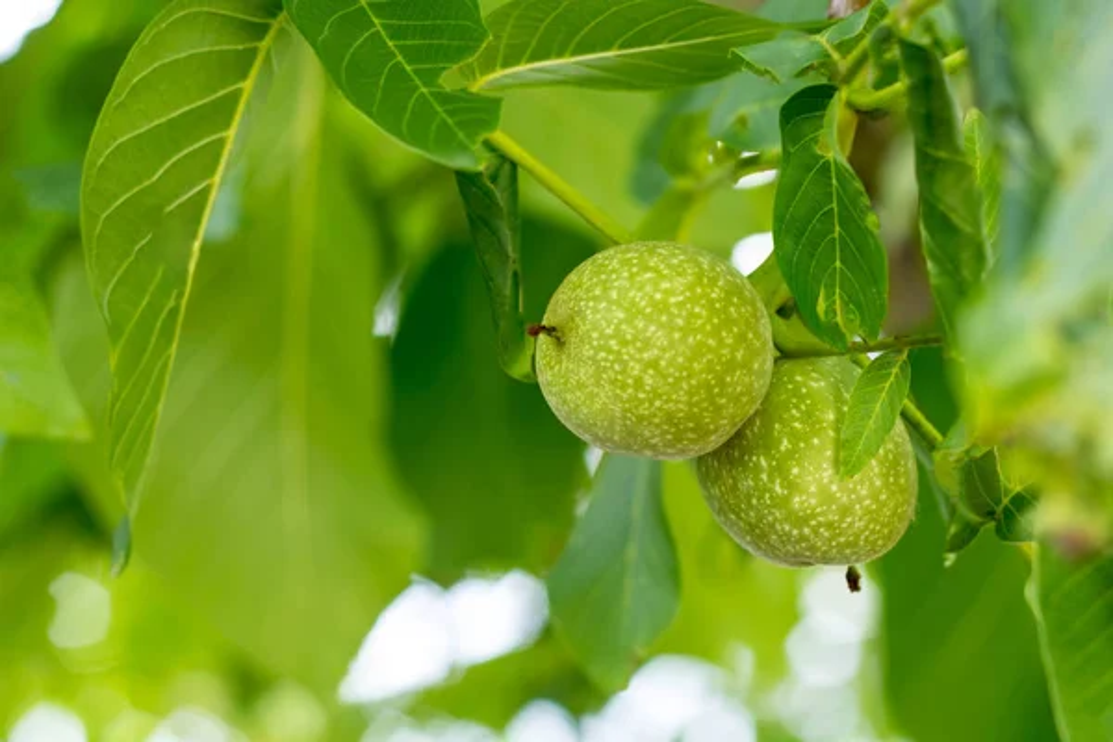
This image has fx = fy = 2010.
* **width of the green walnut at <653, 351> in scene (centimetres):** 4.3
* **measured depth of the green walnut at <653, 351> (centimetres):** 36.4
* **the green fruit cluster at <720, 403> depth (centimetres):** 36.4
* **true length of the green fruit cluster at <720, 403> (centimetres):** 7.7
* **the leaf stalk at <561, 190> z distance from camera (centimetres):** 39.7
